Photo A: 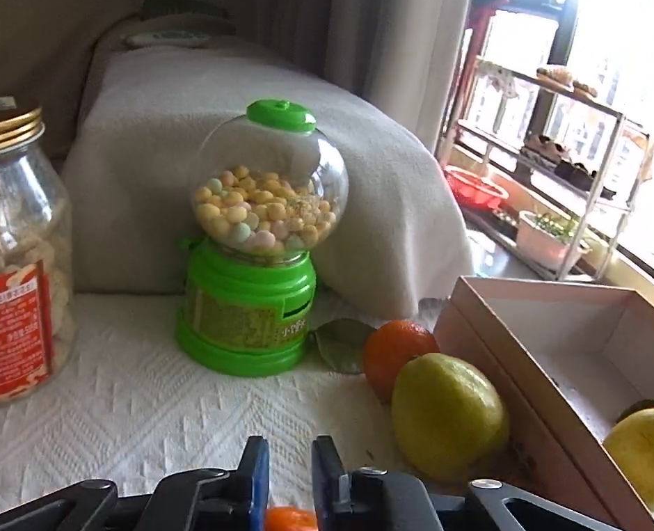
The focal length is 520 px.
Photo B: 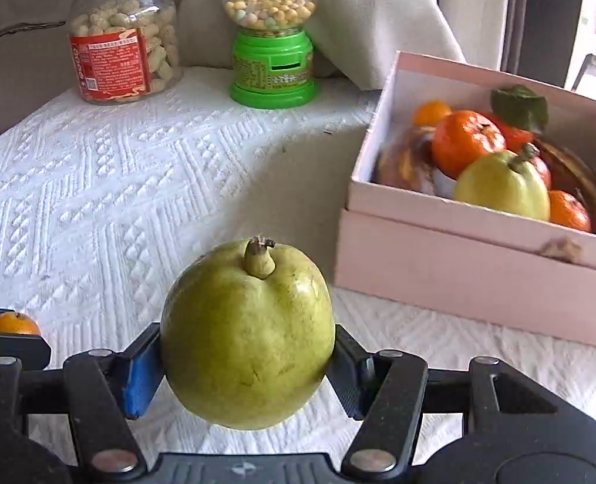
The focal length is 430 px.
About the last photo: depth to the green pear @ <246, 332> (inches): 4.0
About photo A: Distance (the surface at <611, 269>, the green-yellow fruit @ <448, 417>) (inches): 83.8
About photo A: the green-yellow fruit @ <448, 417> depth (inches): 9.2
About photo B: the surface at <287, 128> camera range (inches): 14.1
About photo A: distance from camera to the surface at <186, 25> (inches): 28.1
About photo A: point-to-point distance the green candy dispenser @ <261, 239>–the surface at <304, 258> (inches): 1.6
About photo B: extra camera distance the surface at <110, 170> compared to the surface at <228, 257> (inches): 7.9
